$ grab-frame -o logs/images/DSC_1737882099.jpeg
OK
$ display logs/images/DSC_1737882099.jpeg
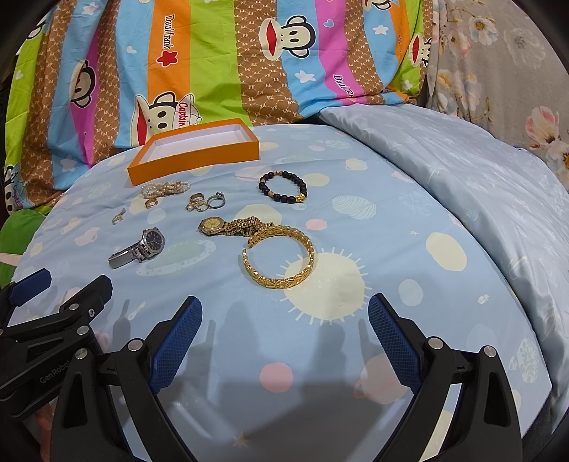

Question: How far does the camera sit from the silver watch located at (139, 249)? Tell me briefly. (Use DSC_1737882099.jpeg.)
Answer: Roughly 16.9 cm.

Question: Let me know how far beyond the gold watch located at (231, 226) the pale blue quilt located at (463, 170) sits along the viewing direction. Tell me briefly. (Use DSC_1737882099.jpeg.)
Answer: Roughly 7.1 cm farther from the camera.

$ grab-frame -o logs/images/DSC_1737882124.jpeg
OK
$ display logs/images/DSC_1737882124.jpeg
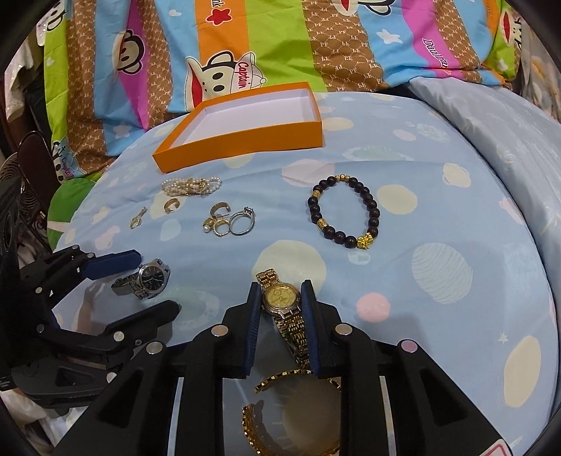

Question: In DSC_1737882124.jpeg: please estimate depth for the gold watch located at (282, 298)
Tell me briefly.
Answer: Looks like 11.8 cm.

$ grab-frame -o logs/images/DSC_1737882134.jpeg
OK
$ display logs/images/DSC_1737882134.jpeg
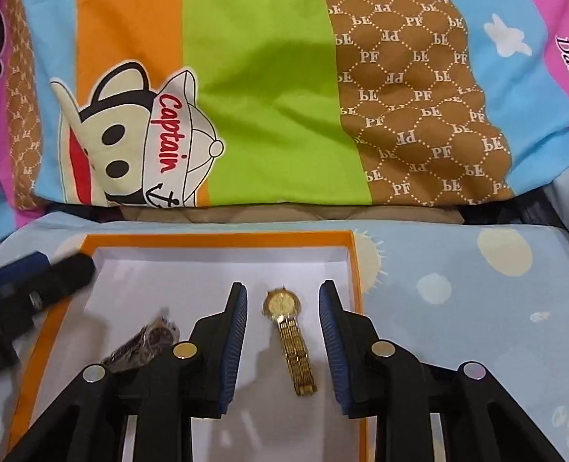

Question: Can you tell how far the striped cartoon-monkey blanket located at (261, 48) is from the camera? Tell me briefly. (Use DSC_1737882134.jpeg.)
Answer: It's about 24.3 cm away.

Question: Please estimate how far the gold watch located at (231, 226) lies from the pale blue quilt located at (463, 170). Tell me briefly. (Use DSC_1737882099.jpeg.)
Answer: I'd say 37.0 cm.

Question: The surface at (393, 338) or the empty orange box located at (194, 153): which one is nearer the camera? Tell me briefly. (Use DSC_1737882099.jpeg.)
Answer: I'd say the surface at (393, 338).

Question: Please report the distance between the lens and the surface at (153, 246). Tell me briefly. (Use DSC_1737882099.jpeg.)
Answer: The depth is 17.6 cm.

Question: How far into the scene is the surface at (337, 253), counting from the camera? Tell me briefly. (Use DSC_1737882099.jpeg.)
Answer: Roughly 18.1 cm.

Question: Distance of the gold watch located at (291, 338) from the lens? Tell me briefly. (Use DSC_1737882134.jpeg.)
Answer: I'd estimate 16.9 cm.

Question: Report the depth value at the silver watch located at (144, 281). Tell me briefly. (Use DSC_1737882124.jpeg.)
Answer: Roughly 13.7 cm from the viewpoint.

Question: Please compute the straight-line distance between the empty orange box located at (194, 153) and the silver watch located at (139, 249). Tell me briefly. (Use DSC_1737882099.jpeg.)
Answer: About 17.0 cm apart.

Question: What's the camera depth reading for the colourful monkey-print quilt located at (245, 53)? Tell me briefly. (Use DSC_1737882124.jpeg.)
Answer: Around 38.3 cm.

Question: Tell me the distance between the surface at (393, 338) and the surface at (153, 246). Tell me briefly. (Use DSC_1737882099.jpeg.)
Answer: Roughly 19.6 cm.

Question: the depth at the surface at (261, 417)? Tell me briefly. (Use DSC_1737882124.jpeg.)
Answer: The depth is 8.6 cm.

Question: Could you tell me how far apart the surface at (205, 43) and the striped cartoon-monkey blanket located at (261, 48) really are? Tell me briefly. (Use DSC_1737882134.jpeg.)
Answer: They're about 5.7 cm apart.

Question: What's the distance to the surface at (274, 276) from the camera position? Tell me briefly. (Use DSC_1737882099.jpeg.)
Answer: Its depth is about 16.3 cm.

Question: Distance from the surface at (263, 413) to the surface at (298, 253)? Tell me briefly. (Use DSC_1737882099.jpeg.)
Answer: Just about 12.4 cm.

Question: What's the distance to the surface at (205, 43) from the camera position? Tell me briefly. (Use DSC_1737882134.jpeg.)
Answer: Roughly 24.8 cm.

